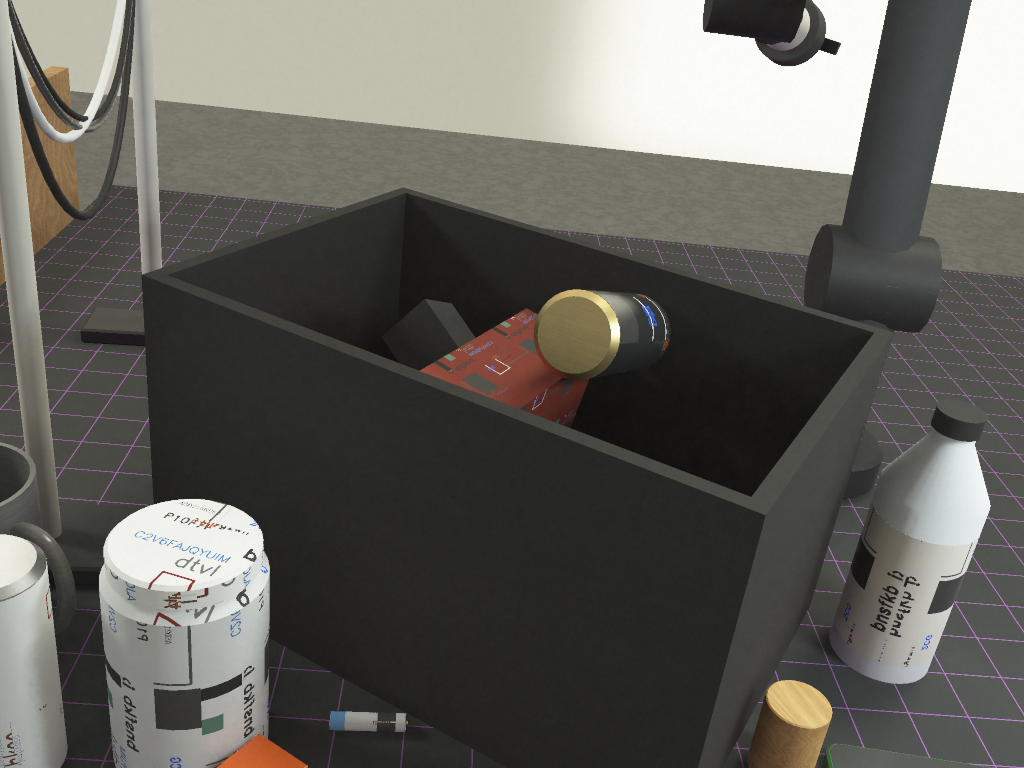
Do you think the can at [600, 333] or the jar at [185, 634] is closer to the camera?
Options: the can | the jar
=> the jar
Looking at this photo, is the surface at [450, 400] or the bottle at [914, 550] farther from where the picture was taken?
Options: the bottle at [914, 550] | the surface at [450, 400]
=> the bottle at [914, 550]
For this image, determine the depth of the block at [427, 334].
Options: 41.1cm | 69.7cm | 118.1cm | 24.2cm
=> 69.7cm
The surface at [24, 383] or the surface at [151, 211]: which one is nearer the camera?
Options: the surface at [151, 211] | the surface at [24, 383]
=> the surface at [24, 383]
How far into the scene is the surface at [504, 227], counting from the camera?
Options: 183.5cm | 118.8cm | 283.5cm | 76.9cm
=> 76.9cm
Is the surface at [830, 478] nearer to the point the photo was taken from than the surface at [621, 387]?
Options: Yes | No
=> Yes
